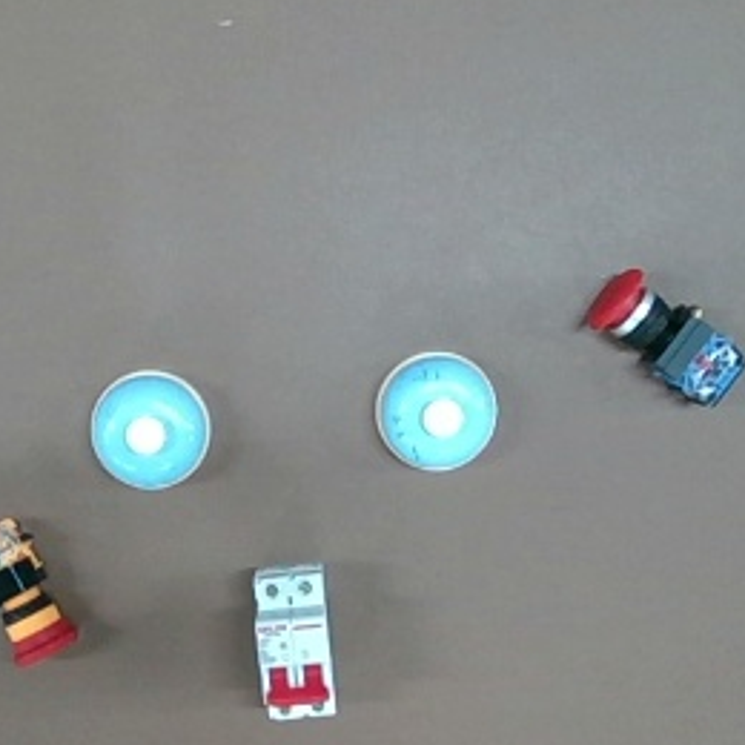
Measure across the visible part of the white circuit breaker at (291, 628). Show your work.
Actual size ~ 7.8 cm
Edges: (285, 565), (300, 716)
Size in the image = sqrt((300 - 285)**2 + (716 - 565)**2) = 152 px
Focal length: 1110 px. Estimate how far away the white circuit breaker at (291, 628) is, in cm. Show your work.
Depth = focal length * actual size / size in the image = 1110 * 7.8 / 152 = 57.0 cm
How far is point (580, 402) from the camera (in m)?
0.603
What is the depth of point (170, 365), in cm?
60.5
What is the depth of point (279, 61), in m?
0.582
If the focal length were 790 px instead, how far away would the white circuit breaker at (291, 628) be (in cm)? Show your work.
Depth = focal length * actual size / size in the image = 790 * 7.8 / 152 = 40.5 cm
